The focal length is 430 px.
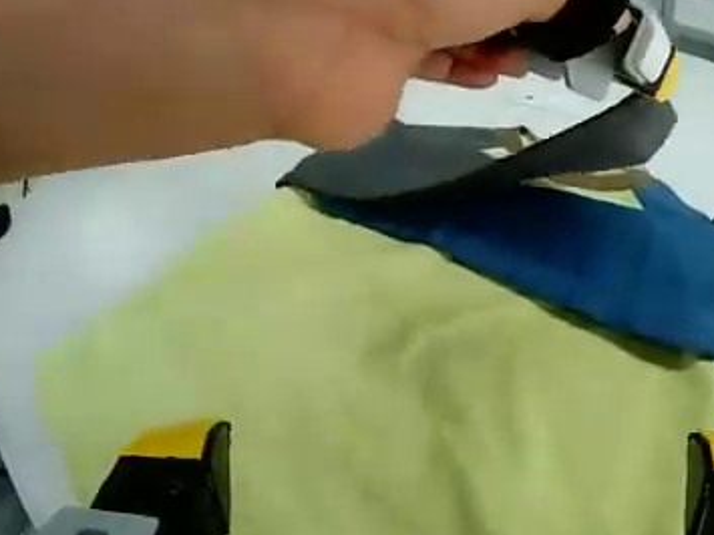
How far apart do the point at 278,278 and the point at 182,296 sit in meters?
0.066

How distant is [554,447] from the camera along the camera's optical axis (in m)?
0.157

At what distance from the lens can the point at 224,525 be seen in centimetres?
8.8

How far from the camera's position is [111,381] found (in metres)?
0.215

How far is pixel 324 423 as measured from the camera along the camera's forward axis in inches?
7.34

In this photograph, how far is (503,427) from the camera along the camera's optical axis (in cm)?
17.0

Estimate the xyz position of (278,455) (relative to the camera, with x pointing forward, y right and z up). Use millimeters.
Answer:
(177, -38, -84)

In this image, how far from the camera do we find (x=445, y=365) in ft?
0.655

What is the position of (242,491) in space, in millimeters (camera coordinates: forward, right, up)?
(166, -55, -98)

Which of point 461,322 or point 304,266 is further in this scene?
point 304,266

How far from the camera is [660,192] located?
268 mm

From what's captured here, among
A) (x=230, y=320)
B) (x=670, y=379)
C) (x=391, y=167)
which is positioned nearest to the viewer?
(x=670, y=379)

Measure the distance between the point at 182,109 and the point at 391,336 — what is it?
16.9cm

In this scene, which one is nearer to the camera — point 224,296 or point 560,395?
point 560,395

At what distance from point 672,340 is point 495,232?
0.128 metres

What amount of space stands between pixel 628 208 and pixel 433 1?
26.3 centimetres

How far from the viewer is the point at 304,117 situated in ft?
0.265

